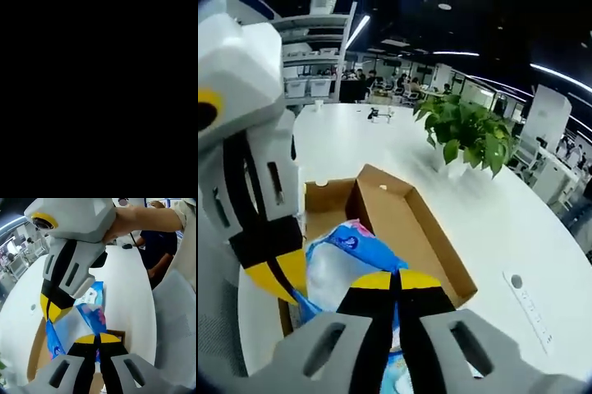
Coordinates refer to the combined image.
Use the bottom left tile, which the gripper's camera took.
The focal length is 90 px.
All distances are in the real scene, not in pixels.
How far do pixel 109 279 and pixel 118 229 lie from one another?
34.0 cm

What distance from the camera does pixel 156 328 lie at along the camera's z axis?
24.8 centimetres

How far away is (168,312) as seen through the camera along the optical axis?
0.792ft

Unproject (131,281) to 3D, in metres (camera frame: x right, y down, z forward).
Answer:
(0.163, -0.071, 0.397)

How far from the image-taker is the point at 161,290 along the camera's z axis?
0.972 ft

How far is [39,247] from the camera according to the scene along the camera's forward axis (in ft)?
6.752

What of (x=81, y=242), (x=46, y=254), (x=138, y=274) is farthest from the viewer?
(x=46, y=254)

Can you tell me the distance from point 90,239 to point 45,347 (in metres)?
0.357

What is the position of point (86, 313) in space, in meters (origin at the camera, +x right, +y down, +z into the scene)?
(-0.016, 0.023, 0.114)

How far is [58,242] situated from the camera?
0.088 meters

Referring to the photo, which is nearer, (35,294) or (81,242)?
(81,242)

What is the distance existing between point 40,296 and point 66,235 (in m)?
0.089

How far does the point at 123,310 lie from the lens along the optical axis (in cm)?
31.5

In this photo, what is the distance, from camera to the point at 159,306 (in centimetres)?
29.2

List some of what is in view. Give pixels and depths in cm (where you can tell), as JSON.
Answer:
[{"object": "open brown cardboard shoe box", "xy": [36, 349], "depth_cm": 21.9}, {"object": "round white desk", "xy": [17, 308]}]

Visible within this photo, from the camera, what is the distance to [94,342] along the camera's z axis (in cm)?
8.4

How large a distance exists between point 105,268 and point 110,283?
0.124 meters
